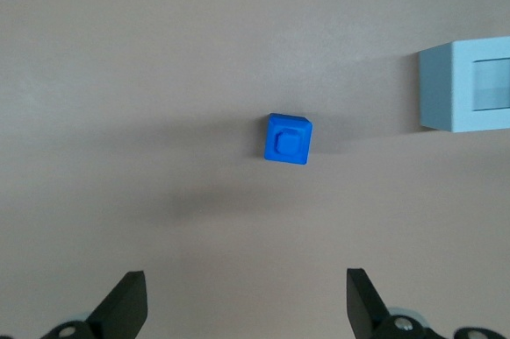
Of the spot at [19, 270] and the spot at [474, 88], the spot at [474, 88] is higher.
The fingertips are 277 mm off the tabletop.
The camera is 420 mm above the tabletop.
